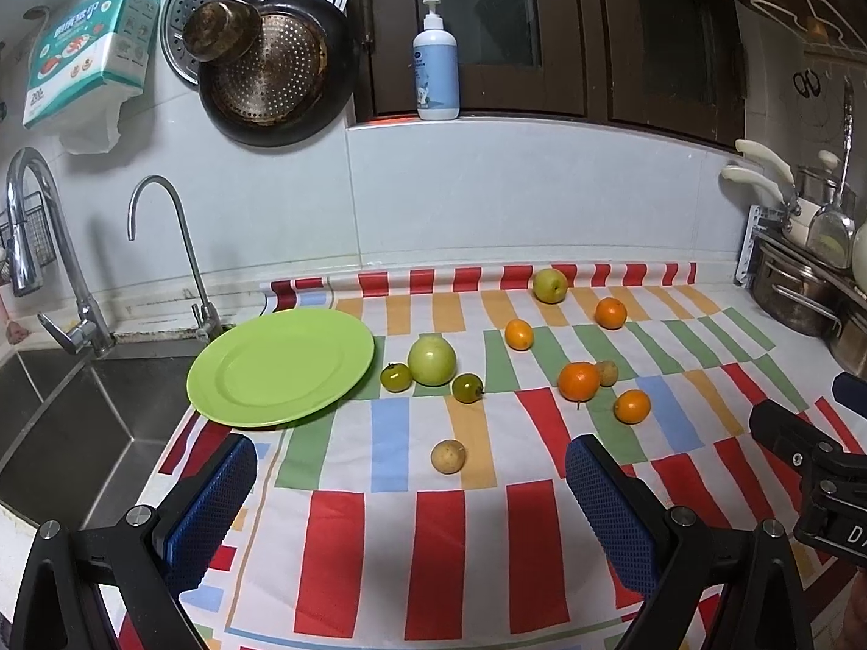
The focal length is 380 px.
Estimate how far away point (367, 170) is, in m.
0.48
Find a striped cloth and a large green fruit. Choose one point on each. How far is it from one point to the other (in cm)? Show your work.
Striped cloth: at (434, 532), depth ≈ 23.4 cm
Large green fruit: at (432, 360), depth ≈ 35.7 cm
Gap in the image plane ≈ 11.3 cm
Depth gap = 35.7 − 23.4 = 12.3 cm
Distance = √(gap in the image plane² + depth gap²) = √(11.3² + 12.3²) = 16.7 cm
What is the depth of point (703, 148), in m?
0.43
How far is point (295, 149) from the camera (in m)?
0.46
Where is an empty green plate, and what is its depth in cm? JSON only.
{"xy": [281, 365], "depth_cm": 41.2}
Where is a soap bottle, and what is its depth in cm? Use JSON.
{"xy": [435, 69], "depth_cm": 40.9}
